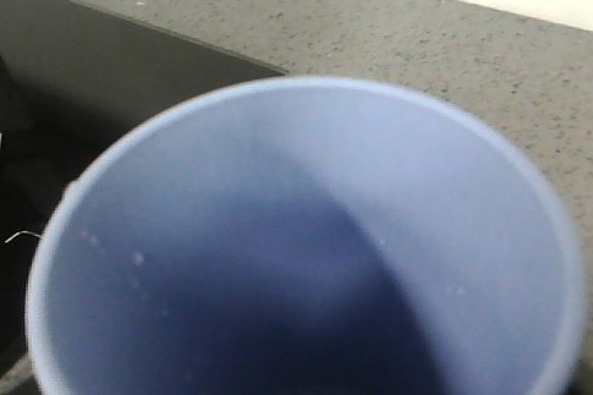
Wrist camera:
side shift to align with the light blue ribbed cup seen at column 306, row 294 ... 0.1 in to the left
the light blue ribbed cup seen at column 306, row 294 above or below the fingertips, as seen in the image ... above
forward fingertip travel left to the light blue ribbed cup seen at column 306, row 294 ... 1.0 in
